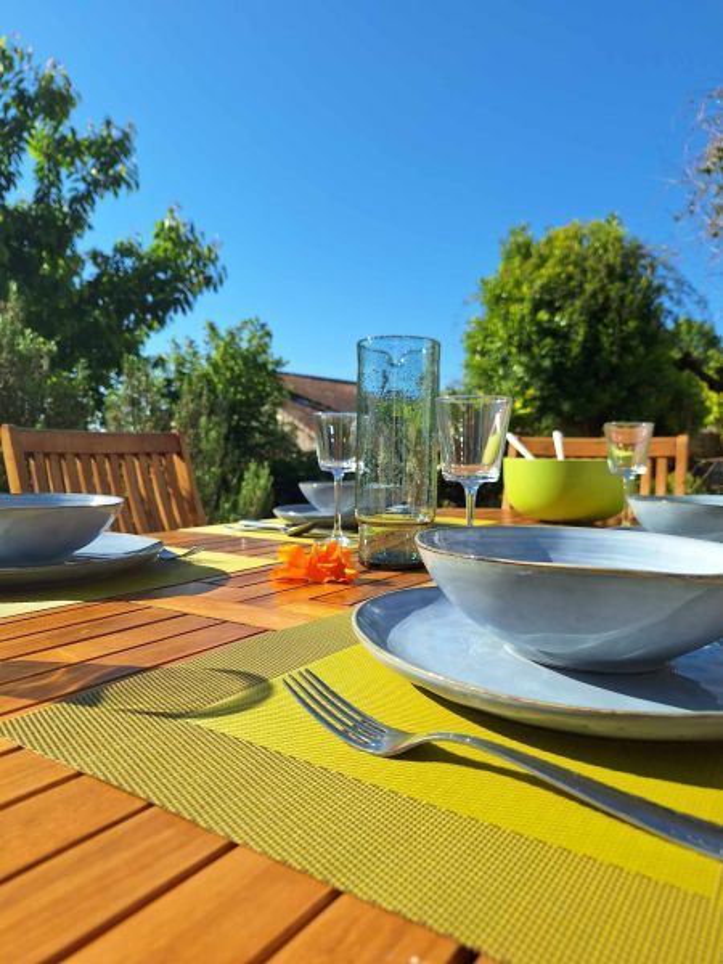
[request] Which is further off, the glass tumbler at (396, 447) or pixel (424, 823)?
[reply] The glass tumbler at (396, 447)
[request] Which is further off, pixel (137, 791) or the yellow woven placemat at (304, 539)?
[reply] The yellow woven placemat at (304, 539)
[request] Which is further off, the wine glass at (336, 457) or pixel (539, 598)?
[reply] The wine glass at (336, 457)
[request] Checking: how far is pixel (590, 585) from my camera right now? I need it in cm.
[reply] 69.0 cm
